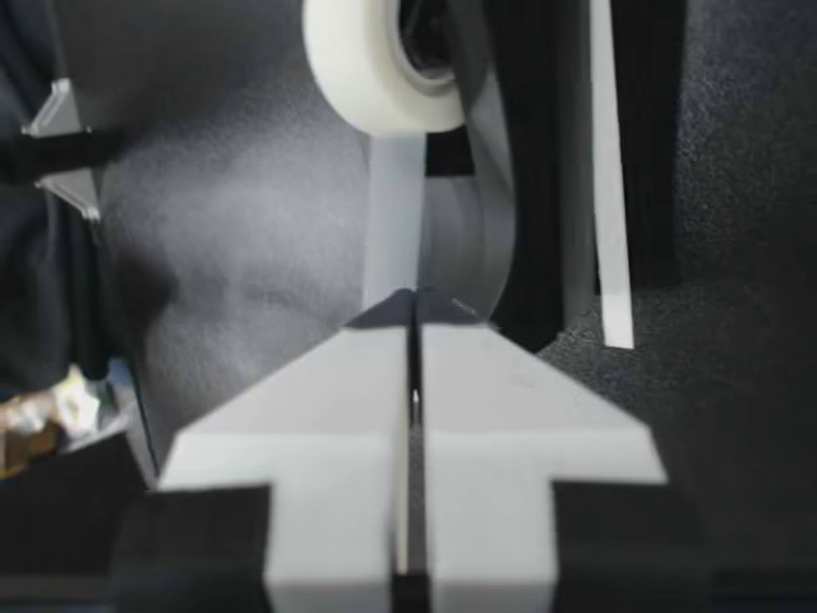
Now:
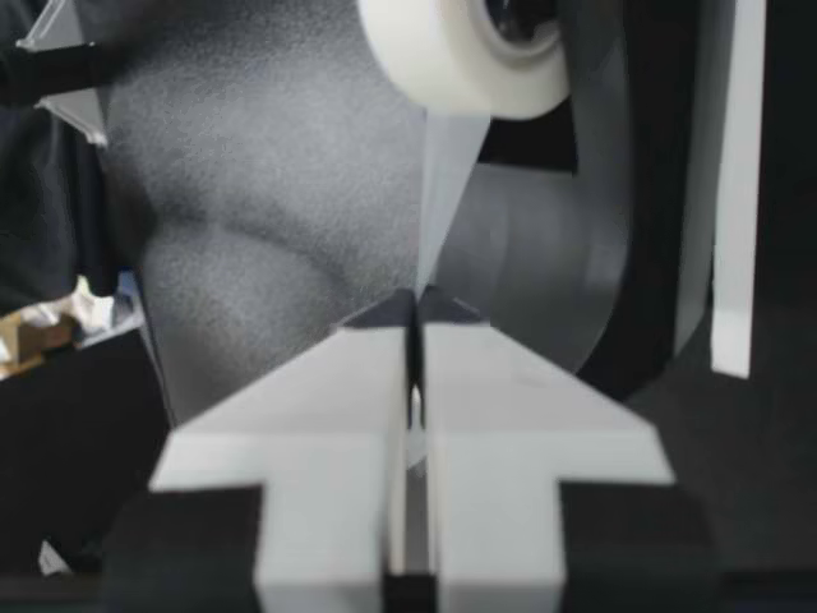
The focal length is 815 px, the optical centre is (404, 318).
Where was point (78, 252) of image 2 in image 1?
[71, 336]
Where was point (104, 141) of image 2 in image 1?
[97, 215]
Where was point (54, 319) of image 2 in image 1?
[39, 426]
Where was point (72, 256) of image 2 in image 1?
[65, 341]
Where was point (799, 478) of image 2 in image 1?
[682, 429]
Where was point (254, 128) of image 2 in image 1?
[230, 188]
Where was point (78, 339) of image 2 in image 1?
[63, 444]
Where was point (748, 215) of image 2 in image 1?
[618, 212]
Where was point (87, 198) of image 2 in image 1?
[78, 285]
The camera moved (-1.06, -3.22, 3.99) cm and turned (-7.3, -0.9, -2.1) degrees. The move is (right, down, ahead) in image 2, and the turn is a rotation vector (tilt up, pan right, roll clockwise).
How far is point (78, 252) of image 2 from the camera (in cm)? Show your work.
Match in image 1: (71, 336)
Lens distortion: small
With the camera's turn undone = (71, 336) rotated by (7.3, 0.9, 2.1) degrees = (85, 220)
Shift in y = 220 - 252 = -32 px
Pixels from centre = 220 - 318 = -98 px
Depth = (focal length * move down - pixels from centre * move ahead) / shift = (815 * (-3.22) - (-98) * 3.99) / (-32) = (-2624.3 - (-391.02)) / (-32) = -2233.28 / (-32) = 69.8 cm
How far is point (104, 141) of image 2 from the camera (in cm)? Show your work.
Match in image 1: (97, 215)
Lens distortion: small
With the camera's turn undone = (97, 215) rotated by (7.3, 0.9, 2.1) degrees = (110, 97)
Shift in y = 97 - 141 = -44 px
Pixels from centre = 97 - 318 = -221 px
Depth = (focal length * move down - pixels from centre * move ahead) / shift = (815 * (-3.22) - (-221) * 3.99) / (-44) = (-2624.3 - (-881.79)) / (-44) = -1742.51 / (-44) = 39.6 cm
